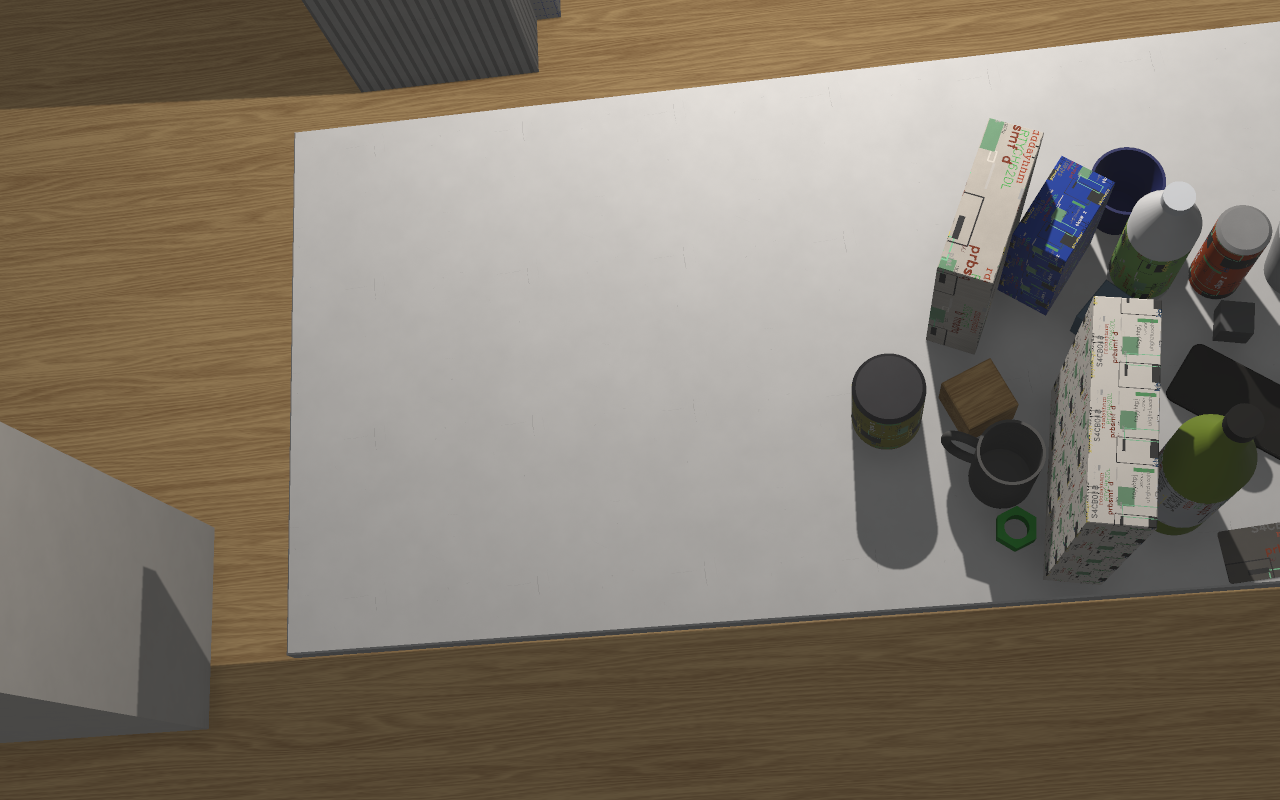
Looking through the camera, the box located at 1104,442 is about 1.27 m away.
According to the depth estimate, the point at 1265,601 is 2.40 m from the camera.
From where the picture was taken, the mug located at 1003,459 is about 1.56 m away.
